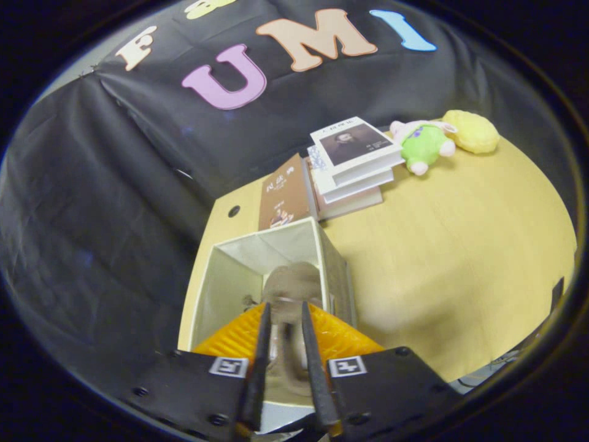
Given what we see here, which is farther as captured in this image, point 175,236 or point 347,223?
point 175,236

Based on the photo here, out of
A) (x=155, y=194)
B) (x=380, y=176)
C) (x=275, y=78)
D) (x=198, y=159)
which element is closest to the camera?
(x=380, y=176)

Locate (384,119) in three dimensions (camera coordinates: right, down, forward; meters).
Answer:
(0.358, -0.470, 0.651)

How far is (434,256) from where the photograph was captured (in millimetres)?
293

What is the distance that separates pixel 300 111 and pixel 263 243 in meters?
0.66

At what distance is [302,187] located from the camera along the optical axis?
470 millimetres

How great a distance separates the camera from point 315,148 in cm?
56.1

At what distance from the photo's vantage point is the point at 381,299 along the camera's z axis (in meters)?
0.30

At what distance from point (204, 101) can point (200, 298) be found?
83.2cm

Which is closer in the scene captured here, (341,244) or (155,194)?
(341,244)

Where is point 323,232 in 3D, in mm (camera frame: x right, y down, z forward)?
(38, 17, 263)

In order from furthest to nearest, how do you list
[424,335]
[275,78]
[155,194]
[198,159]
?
[198,159] → [155,194] → [275,78] → [424,335]

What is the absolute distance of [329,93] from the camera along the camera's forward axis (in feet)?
1.99

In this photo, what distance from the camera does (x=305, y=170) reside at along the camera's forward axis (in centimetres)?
52.3

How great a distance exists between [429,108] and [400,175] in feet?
1.60

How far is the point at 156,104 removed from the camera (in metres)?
0.59

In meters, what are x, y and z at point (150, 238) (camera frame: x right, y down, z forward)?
(-0.568, 0.073, 0.647)

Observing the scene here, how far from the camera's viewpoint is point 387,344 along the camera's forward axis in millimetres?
242

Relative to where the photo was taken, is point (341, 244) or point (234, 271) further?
point (341, 244)

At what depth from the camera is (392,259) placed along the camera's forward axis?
33.4 cm

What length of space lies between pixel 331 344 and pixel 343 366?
2.6cm

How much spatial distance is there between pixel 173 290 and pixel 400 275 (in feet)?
2.59

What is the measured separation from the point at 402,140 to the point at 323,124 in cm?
41.0
